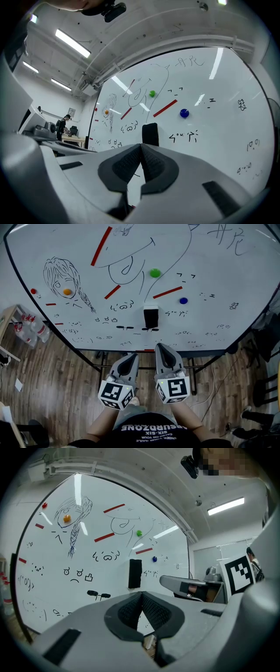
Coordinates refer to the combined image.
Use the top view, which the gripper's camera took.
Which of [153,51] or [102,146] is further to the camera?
[153,51]

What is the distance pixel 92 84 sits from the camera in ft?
7.587

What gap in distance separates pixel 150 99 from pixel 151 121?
3.84 inches

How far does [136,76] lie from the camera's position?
1.277 feet

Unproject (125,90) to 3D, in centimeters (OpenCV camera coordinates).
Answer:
(-9.5, -12.7, 38.9)

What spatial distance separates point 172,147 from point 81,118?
504.8 centimetres

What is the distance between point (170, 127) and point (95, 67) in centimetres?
325.7

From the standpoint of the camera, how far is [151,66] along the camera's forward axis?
355mm

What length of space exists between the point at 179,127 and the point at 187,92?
0.138 meters

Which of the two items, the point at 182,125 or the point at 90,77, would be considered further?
the point at 90,77

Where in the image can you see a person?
(63, 125)

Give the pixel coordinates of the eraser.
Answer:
(150, 133)

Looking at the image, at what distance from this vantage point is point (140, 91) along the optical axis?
32.6 cm

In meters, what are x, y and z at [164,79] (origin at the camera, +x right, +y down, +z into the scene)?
(0.111, -0.149, 0.281)

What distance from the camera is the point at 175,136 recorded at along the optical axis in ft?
0.624

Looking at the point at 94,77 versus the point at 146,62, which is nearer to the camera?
the point at 146,62

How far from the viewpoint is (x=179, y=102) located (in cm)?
21.9

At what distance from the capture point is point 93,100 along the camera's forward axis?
9.632 feet

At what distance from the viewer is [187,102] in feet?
0.671
